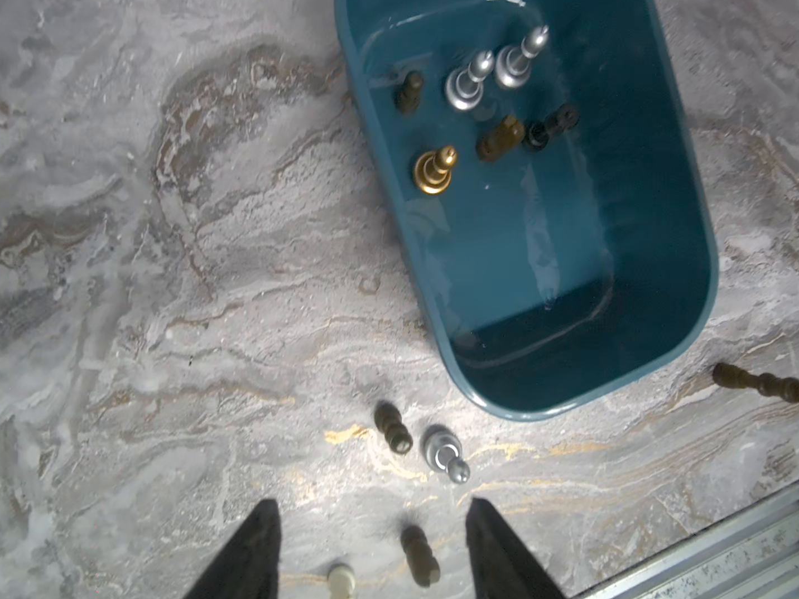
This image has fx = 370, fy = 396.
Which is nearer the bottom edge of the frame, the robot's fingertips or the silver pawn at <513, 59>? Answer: The robot's fingertips
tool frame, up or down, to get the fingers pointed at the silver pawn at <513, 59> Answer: Up
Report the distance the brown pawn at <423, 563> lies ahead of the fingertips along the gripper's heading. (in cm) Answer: 7 centimetres
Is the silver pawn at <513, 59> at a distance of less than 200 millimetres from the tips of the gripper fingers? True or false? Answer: False
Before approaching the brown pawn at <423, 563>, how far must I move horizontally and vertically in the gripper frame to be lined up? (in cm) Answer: Right 3 centimetres, down 14 centimetres
